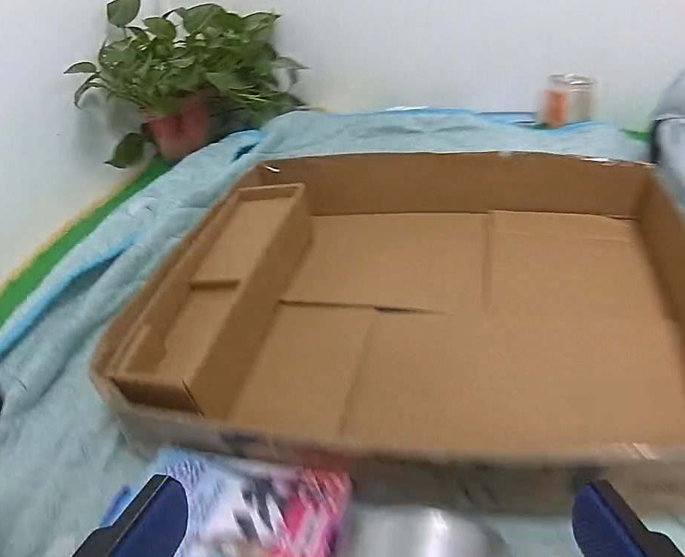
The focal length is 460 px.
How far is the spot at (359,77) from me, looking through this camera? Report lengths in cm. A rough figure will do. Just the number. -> 93
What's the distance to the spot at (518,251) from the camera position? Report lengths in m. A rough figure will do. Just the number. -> 0.43
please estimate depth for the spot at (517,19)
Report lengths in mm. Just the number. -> 755
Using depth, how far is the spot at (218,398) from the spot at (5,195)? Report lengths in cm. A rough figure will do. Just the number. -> 69
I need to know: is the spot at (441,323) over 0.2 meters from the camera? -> yes
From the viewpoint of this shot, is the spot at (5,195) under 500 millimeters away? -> no
